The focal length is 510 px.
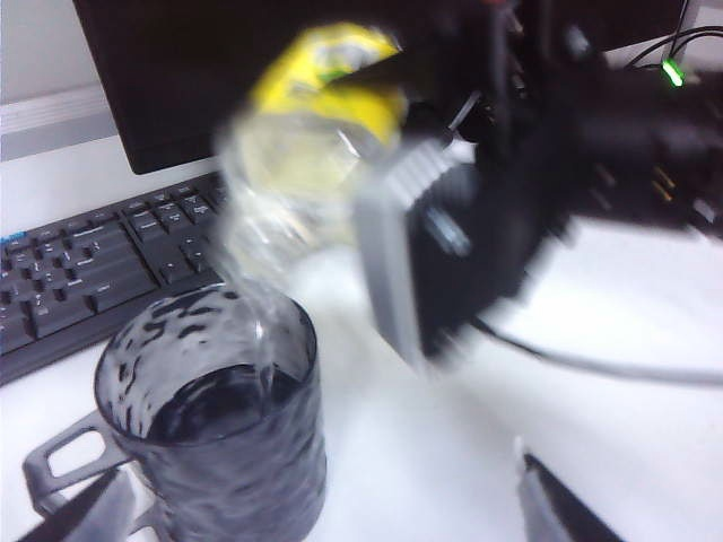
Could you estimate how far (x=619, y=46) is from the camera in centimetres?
49.6

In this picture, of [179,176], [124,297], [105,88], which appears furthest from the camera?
[179,176]

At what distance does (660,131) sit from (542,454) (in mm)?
172

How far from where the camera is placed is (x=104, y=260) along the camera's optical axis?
346mm

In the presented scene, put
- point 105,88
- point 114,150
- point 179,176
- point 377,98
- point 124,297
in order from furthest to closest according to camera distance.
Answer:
1. point 179,176
2. point 114,150
3. point 124,297
4. point 105,88
5. point 377,98

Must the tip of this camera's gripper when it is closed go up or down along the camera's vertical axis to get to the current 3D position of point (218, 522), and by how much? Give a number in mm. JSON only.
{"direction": "down", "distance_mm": 53}

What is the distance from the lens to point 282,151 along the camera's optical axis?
0.573 feet

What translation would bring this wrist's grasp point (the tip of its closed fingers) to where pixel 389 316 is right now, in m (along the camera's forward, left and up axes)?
(0.035, -0.014, 0.027)

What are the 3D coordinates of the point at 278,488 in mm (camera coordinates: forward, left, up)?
(188, 34, -79)

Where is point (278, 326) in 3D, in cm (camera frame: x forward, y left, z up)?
(21.6, 3.9, -2.3)

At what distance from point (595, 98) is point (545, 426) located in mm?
178

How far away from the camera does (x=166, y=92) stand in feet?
0.999

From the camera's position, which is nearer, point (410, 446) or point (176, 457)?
point (176, 457)

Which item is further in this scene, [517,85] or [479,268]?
[517,85]

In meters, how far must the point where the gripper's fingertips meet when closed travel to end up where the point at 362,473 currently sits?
0.168

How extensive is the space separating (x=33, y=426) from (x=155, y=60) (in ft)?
0.695

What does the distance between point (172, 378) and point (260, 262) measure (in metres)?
0.092

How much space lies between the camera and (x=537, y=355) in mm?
309

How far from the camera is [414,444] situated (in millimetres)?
263

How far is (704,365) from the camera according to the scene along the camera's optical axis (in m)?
0.301

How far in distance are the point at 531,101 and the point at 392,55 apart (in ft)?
0.186

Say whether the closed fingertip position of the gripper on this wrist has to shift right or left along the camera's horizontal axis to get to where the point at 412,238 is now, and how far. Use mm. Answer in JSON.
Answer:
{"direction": "right", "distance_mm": 19}

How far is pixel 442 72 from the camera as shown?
0.171m

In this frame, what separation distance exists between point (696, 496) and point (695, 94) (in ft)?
0.626

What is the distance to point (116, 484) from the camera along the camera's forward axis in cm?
9.0

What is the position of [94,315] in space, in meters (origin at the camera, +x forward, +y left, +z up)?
(0.310, 0.167, -0.026)
